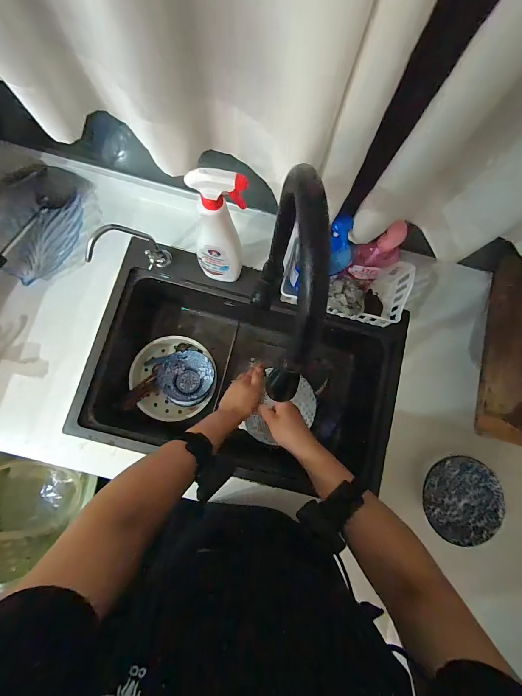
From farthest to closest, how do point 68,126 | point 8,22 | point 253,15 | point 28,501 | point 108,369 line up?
1. point 28,501
2. point 108,369
3. point 68,126
4. point 8,22
5. point 253,15

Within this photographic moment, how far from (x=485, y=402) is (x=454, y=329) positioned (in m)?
0.199

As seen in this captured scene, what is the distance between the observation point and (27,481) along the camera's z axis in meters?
0.937

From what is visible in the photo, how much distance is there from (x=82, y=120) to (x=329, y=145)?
1.321 feet

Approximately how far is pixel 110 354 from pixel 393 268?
0.680 meters

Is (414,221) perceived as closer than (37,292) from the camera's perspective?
Yes

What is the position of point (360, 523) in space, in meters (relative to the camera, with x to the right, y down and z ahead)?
(0.136, 0.241, 0.395)

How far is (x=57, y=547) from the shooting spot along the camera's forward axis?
0.293 metres

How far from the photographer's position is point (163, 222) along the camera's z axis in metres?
0.700

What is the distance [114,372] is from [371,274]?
621mm

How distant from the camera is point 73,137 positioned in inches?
17.71

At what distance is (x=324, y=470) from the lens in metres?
0.434

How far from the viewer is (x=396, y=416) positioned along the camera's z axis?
0.770 meters

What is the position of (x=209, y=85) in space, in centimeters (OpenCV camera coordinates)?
(-6.2, -32.0, 35.1)

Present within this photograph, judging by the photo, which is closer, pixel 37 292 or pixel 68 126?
pixel 68 126

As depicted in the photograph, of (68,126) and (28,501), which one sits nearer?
(68,126)

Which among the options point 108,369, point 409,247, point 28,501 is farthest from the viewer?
point 28,501

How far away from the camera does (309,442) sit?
0.464m

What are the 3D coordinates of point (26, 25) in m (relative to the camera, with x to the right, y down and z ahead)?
(-0.275, -0.378, 0.336)

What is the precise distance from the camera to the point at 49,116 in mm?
408

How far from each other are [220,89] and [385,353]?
583 millimetres

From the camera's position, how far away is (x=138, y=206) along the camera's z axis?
2.186 ft

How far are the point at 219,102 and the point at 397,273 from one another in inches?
18.80
